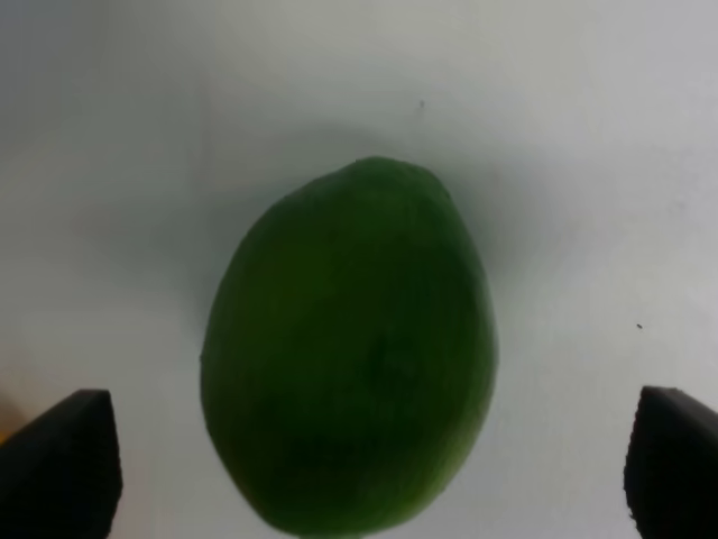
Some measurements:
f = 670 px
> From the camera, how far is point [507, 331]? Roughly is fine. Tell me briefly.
The depth is 179 mm.
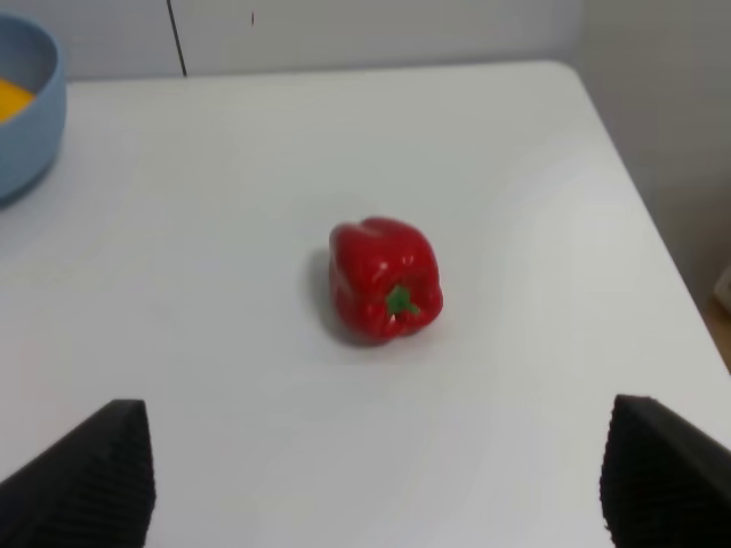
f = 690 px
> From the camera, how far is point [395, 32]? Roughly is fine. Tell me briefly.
The depth is 674 mm.
